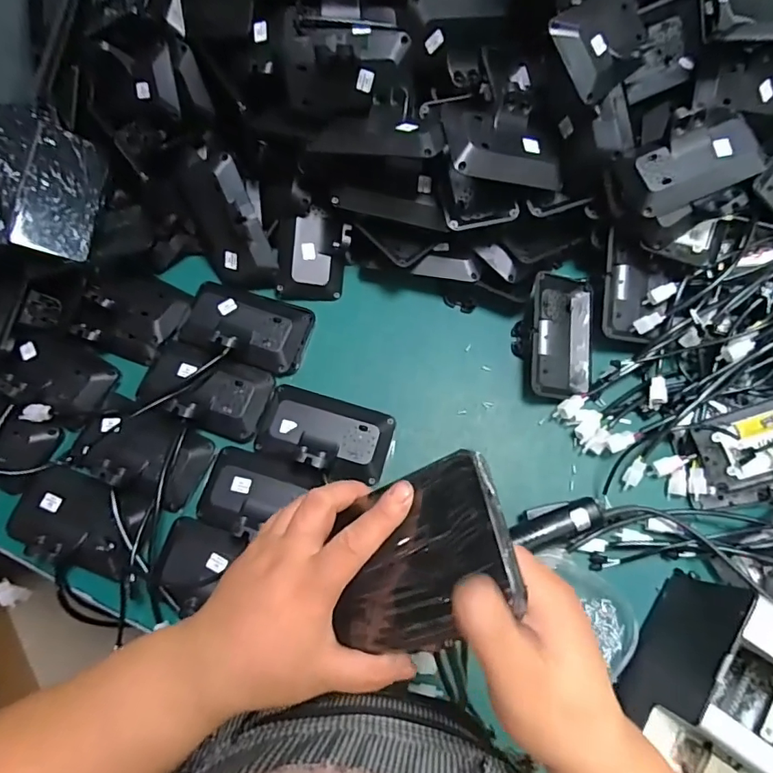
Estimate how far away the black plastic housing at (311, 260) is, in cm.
64.2
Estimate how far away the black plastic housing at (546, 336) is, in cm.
61.8
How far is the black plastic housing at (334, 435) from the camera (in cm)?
58.8
